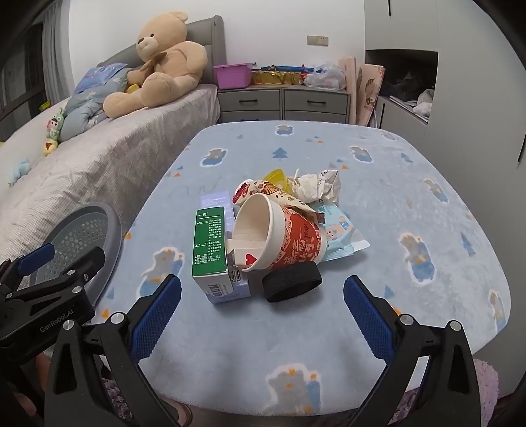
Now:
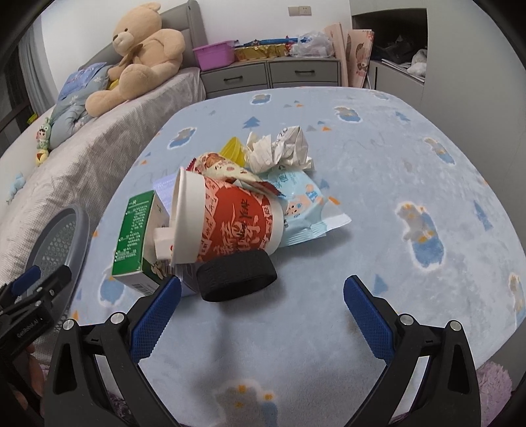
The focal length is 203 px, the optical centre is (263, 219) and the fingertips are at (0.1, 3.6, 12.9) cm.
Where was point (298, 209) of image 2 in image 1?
[334, 234]
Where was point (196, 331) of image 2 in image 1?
[250, 326]
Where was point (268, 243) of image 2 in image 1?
[316, 258]
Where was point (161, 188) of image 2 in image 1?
[211, 204]
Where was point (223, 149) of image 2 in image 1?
[265, 177]
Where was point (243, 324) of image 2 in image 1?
[291, 319]
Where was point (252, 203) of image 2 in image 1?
[309, 227]
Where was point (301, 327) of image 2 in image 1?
[334, 320]
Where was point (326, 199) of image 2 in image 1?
[354, 228]
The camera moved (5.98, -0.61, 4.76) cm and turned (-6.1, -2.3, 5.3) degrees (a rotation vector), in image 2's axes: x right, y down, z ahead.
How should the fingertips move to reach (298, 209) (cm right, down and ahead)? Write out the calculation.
Same point in image 1: (334, 234)
Lens distortion: too large to triangulate
Depth by eye: about 16.9 cm
Right of the camera = (x - centre x) * depth / focal length = (298 - 263) * 16.9 / 203 = 2.9 cm
Down from the camera = (y - centre y) * depth / focal length = (209 - 219) * 16.9 / 203 = -0.8 cm
From the fingertips = (right, down, depth) - fingertips = (2.9, -0.8, 16.9) - (0.1, 3.6, 12.9) = (2.8, -4.4, 4.0) cm
Would the fingertips close on that exact spot? no
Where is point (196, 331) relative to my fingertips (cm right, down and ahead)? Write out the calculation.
Same point in image 1: (250, 326)
Lens distortion: too large to triangulate
Depth by eye: about 14.4 cm
Right of the camera: about -5.6 cm
Down from the camera: about 9.3 cm
From the fingertips = (right, down, depth) - fingertips = (-5.6, 9.3, 14.4) - (0.1, 3.6, 12.9) = (-5.7, 5.7, 1.5) cm
Would the fingertips close on that exact spot? no
